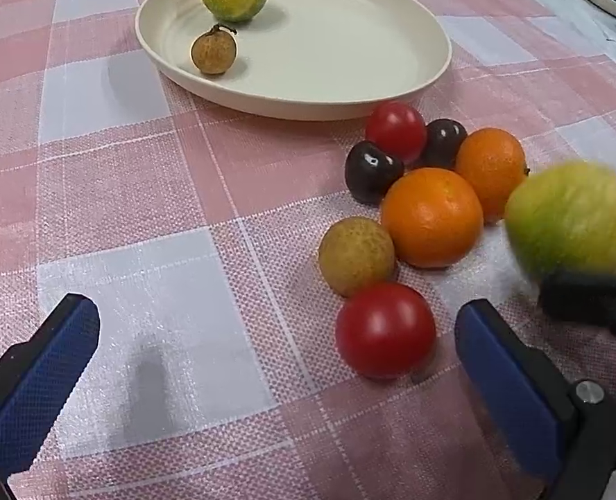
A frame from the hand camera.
Q: What's the 3D distance the spot at (225, 3) to the spot at (250, 444)? Measure in metres.
A: ~0.259 m.
Q: Are the camera and the spot at (225, 3) separated by more than 0.12 m?
A: Yes.
Q: What distance separates the spot at (363, 265) from the camera? Measure in metres.
A: ~0.145 m.
Q: The spot at (477, 28) is how far from the camera? Measure in metres.
A: ~0.324 m.
Q: Depth to the spot at (250, 444), please. Measure in metres.
A: ~0.128 m.
Q: What's the range from the camera to the spot at (519, 39)? Measure in metres.
A: ~0.329 m.
